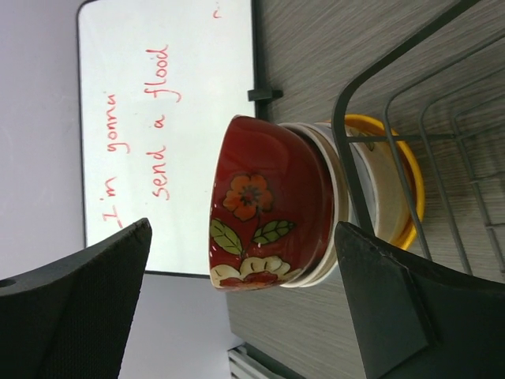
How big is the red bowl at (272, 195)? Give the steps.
Real span ≈ 9.4 cm
Edges: (267, 287), (277, 125)
Apparent span = √((277 − 267)² + (287 − 125)²) = 162 px
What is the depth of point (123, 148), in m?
0.454
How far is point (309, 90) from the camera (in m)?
0.340
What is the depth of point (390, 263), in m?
0.095
